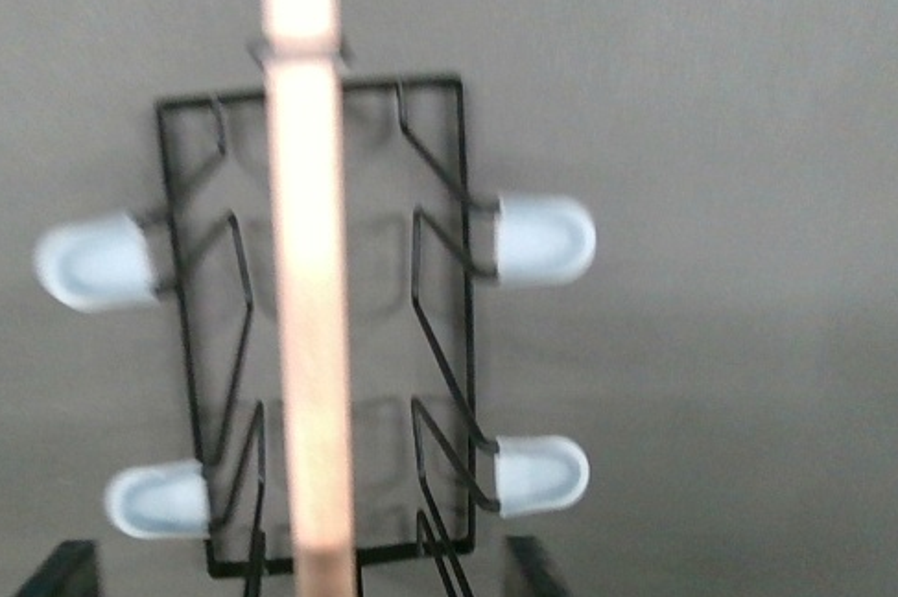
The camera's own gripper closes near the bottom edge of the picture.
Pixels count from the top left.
The displacement from the fingertips to the rack at (246, 295) in the end-effector frame is 36 millimeters left, 58 millimeters up and 166 millimeters forward.
